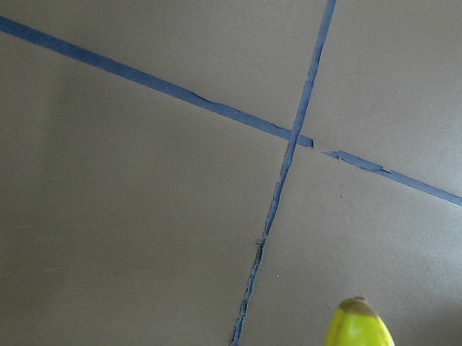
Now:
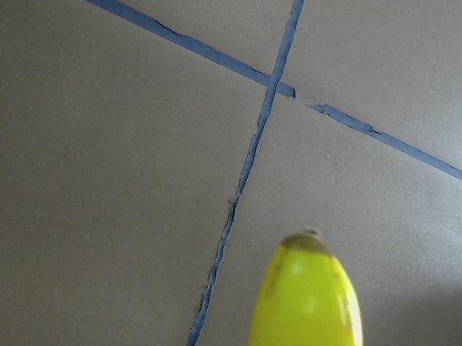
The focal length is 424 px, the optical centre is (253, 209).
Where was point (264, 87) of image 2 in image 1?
[286, 141]
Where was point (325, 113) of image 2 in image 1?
[340, 158]
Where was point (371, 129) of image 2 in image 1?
[381, 169]
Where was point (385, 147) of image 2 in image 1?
[393, 183]
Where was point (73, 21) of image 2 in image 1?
[123, 100]
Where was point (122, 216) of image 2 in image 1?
[166, 262]
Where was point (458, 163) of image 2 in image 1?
[461, 192]
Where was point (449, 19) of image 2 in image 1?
[450, 64]
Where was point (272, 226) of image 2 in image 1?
[294, 262]
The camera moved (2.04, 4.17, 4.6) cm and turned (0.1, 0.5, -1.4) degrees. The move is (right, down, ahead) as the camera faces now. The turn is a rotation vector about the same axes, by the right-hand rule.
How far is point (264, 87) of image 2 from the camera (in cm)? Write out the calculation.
Same point in image 1: (286, 141)
Lens distortion: small
Without the rotation = (286, 141) rotated by (-0.1, -0.5, 1.4) degrees = (284, 143)
Shift in y = 143 - 87 = 56 px
Pixels from centre = 143 - 209 = -66 px
Depth = (focal length × move down - pixels from centre × move ahead) / shift = (424 × 4.17 - (-66) × 4.6) / 56 = (1768.08 - (-303.6)) / 56 = 2071.68 / 56 = 37.0 cm
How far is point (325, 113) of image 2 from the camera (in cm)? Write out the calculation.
Same point in image 1: (340, 158)
Lens distortion: small
Without the rotation = (340, 158) rotated by (-0.1, -0.5, 1.4) degrees = (337, 161)
Shift in y = 161 - 113 = 48 px
Pixels from centre = 161 - 209 = -48 px
Depth = (focal length × move down - pixels from centre × move ahead) / shift = (424 × 4.17 - (-48) × 4.6) / 48 = (1768.08 - (-220.8)) / 48 = 1988.88 / 48 = 41.4 cm
